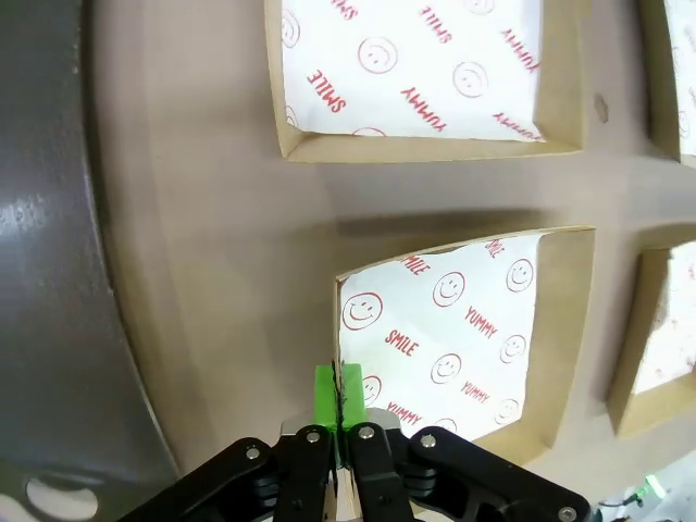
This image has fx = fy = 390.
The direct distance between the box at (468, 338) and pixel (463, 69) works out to 5.0 inches.
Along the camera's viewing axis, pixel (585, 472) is 10.4 inches out.
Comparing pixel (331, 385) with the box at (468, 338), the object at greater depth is the box at (468, 338).
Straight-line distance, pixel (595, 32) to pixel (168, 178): 9.3 inches.
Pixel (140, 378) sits 7.7 inches from the camera.
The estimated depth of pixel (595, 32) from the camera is 6.2 inches.
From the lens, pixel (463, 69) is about 6.3 inches away.
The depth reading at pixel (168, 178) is 6.6 inches.
